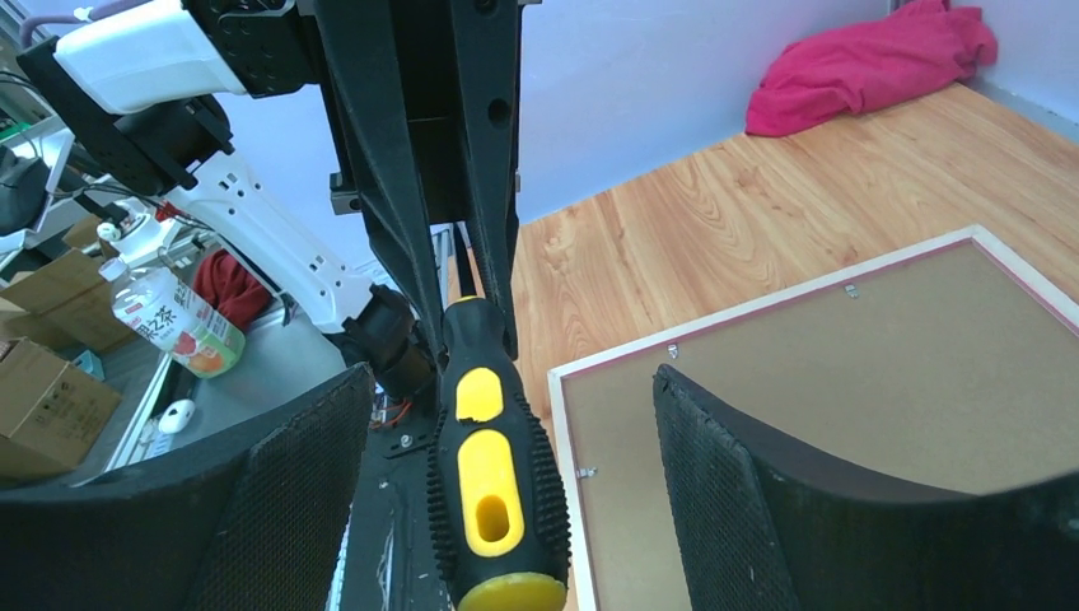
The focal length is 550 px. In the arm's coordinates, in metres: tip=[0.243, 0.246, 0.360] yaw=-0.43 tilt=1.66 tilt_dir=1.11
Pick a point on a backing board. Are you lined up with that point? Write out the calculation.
Backing board: at (905, 362)
Going straight down, the gripper lands at: (512, 374)
Offset right in the image ≈ 0.216 m
Offset up in the image ≈ 0.198 m
Image right, in the arm's axes = (cos(yaw), sin(yaw)) = (cos(-0.43), sin(-0.43)) = (0.909, -0.417)
Image up, in the arm's axes = (-sin(yaw), cos(yaw)) = (0.417, 0.909)
Move = offset right · image right + offset up · image up = 0.216 · (0.909, -0.417) + 0.198 · (0.417, 0.909) = (0.279, 0.090) m
Target = tip + move = (0.243, 0.246) + (0.279, 0.090) = (0.522, 0.336) m
Distance to move = √(0.279² + 0.090²) = 0.293 m
Lined up (within 0.02 m)? 0.293 ≥ 0.02, so no
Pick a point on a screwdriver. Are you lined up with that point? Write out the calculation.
Screwdriver: at (496, 493)
Going straight down, the gripper lands at: (512, 374)
Offset right in the image ≈ 0.007 m (as if seen from straight overhead; perspective puts the point's pixel left of the landing spot)
Offset up in the image ≈ -0.045 m
Image right, in the arm's axes = (cos(yaw), sin(yaw)) = (cos(-0.43), sin(-0.43)) = (0.909, -0.417)
Image up, in the arm's axes = (-sin(yaw), cos(yaw)) = (0.417, 0.909)
Move = offset right · image right + offset up · image up = 0.007 · (0.909, -0.417) + (-0.045) · (0.417, 0.909) = (-0.012, -0.044) m
Target = tip + move = (0.243, 0.246) + (-0.012, -0.044) = (0.231, 0.202) m
Distance to move = √((-0.012)² + (-0.044)²) = 0.046 m
Lined up (within 0.02 m)? 0.046 ≥ 0.02, so no
